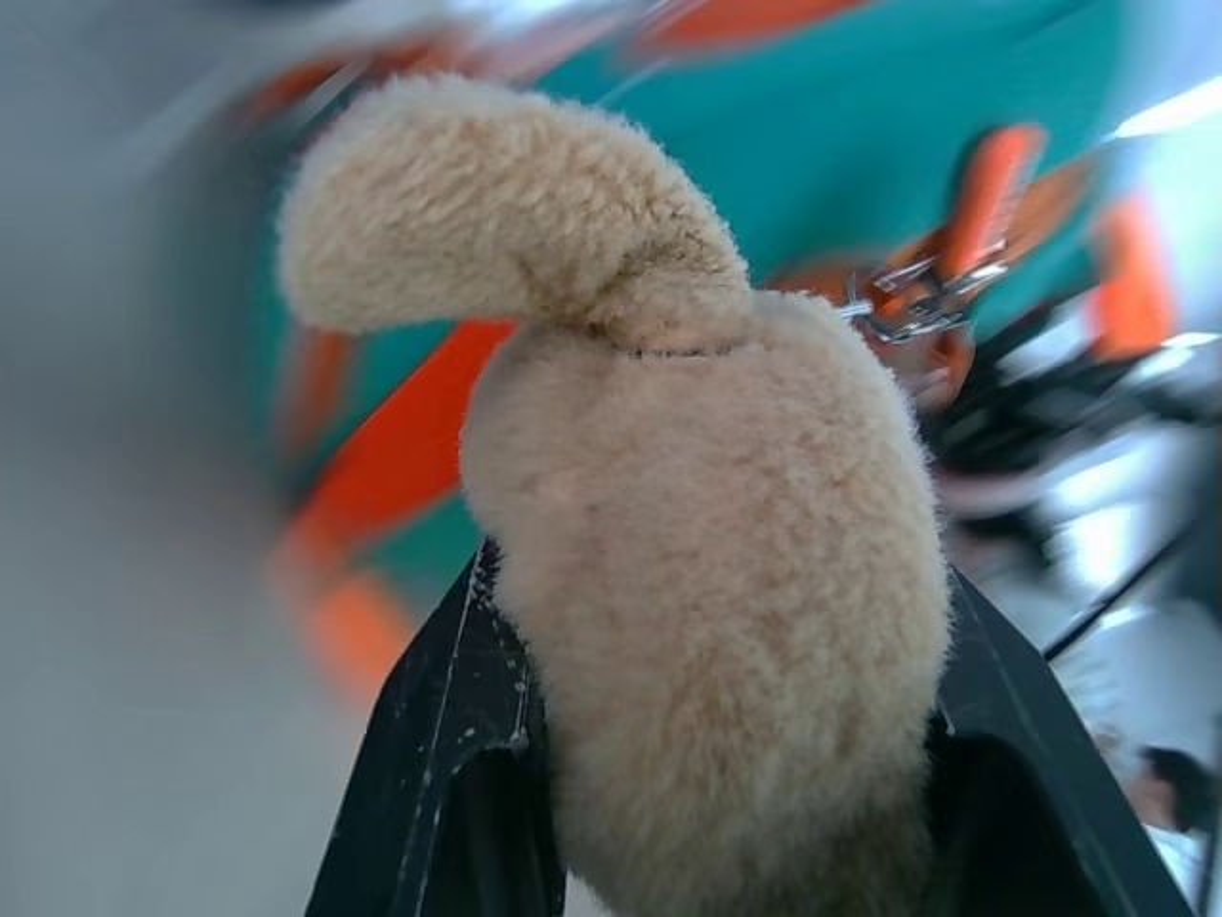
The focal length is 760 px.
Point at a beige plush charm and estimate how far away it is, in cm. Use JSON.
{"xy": [707, 572], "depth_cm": 5.9}
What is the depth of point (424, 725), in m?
0.062
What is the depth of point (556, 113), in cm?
6.1
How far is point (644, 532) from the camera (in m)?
0.061
